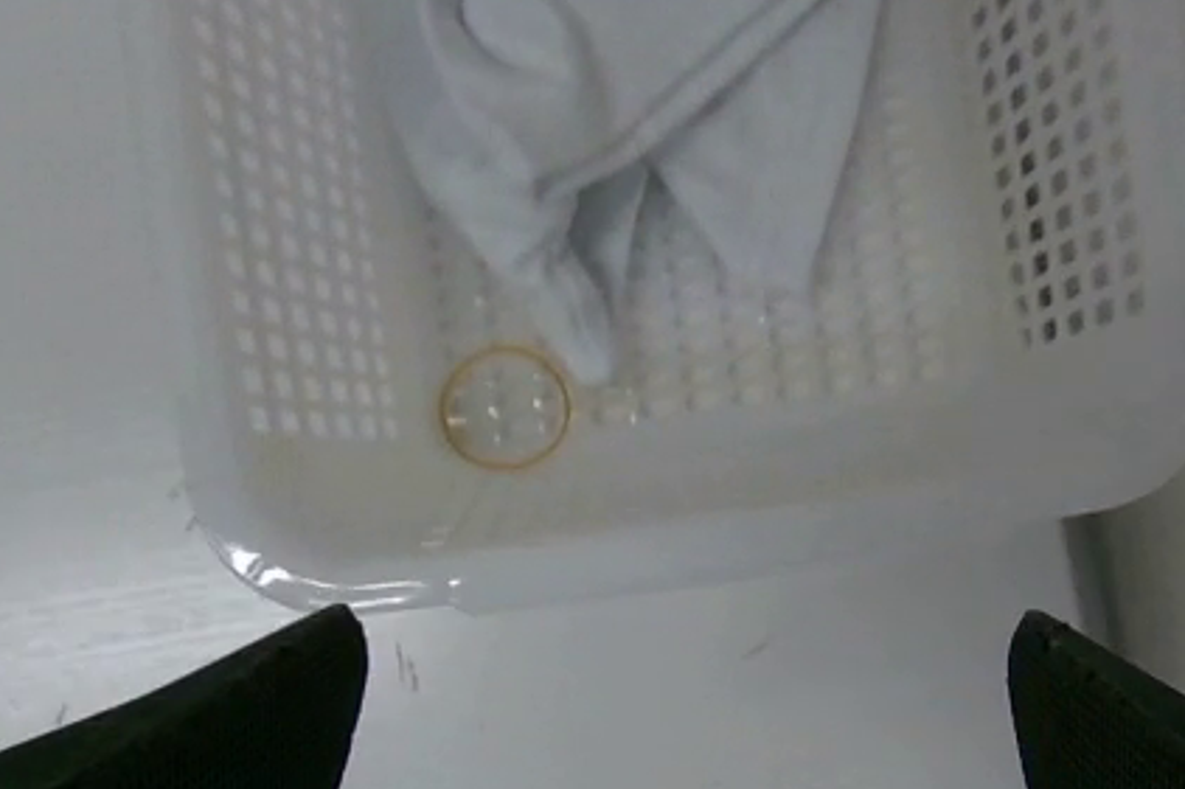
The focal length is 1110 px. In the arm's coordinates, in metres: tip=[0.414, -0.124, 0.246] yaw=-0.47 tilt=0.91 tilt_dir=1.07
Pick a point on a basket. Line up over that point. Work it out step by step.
Basket: pixel (998, 363)
Spot straight below the gripper: (687, 583)
Error right in the picture ≈ 0.104 m
Error up in the picture ≈ 0.070 m
Picture right, in the arm's axes = (cos(yaw), sin(yaw)) = (cos(-0.47), sin(-0.47)) = (0.892, -0.453)
Picture up, in the arm's axes = (-sin(yaw), cos(yaw)) = (0.453, 0.892)
Move = error right × picture right + error up × picture up = 0.104 × (0.892, -0.453) + 0.070 × (0.453, 0.892) = (0.124, 0.015) m
Goal = tip + move = (0.414, -0.124) + (0.124, 0.015) = (0.538, -0.109) m
Length of the move = √(0.124² + 0.015²) = 0.125 m
Lined up before the move (within 0.02 m)? 0.125 ≥ 0.02, so no
